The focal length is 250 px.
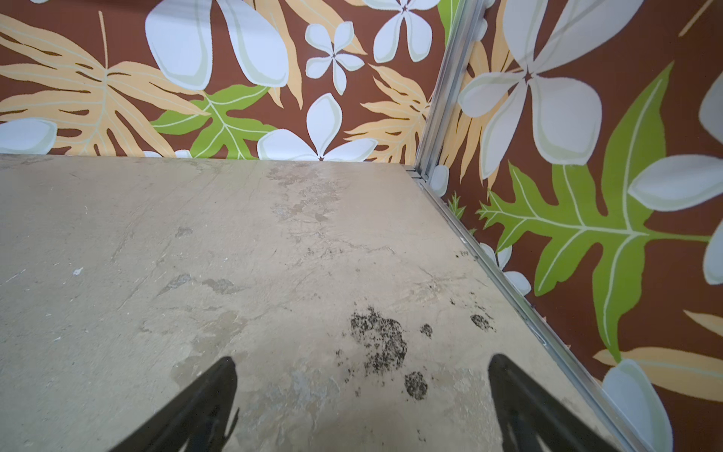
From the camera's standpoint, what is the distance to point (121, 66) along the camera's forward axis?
35.5 centimetres

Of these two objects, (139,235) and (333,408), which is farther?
(139,235)

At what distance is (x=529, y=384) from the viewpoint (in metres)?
0.08

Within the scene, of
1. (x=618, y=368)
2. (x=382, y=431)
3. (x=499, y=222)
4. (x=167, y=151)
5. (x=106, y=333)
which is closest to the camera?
(x=382, y=431)

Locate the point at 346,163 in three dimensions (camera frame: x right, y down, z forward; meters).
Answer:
(-0.025, -0.110, 0.479)

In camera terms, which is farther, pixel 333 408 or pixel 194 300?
pixel 194 300

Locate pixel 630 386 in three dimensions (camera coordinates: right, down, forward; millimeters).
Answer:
(256, 142, 239)

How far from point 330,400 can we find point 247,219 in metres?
0.22

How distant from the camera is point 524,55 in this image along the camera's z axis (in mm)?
333

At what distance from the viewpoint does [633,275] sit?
23.4cm

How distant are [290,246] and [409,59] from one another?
0.37 m

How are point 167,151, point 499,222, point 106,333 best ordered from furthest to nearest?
point 167,151, point 499,222, point 106,333

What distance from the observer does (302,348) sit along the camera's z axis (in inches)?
8.09

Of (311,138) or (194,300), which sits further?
(311,138)

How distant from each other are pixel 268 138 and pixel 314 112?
93 mm

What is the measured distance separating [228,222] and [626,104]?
0.42 meters

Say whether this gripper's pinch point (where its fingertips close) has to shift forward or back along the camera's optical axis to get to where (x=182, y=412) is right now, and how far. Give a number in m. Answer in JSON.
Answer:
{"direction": "back", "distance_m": 0.027}

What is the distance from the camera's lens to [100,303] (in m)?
0.21

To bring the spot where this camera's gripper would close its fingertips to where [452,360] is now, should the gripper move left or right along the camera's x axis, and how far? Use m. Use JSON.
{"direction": "right", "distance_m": 0.078}

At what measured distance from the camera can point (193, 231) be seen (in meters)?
0.29

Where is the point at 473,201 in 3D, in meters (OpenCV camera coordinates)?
(0.197, -0.039, 0.440)

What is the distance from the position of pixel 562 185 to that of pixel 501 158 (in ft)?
0.33

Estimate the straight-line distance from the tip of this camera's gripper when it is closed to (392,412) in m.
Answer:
0.11

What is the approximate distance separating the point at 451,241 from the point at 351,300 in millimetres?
168

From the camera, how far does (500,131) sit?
0.38m

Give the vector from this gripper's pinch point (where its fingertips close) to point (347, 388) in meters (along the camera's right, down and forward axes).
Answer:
(-0.010, 0.062, 0.093)

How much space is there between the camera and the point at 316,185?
40.2cm
